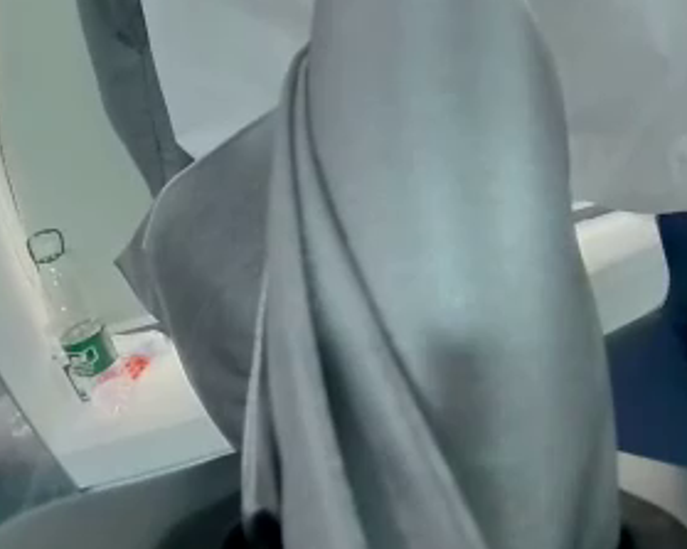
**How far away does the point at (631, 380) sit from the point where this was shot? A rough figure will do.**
About 47 cm.

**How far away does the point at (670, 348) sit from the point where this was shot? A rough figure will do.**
About 48 cm.

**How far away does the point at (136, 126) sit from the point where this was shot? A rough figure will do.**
About 28 cm.

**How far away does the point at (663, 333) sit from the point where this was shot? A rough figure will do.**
About 52 cm.

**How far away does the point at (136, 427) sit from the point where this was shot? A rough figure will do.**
About 63 cm.

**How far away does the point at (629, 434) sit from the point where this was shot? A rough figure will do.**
About 39 cm.

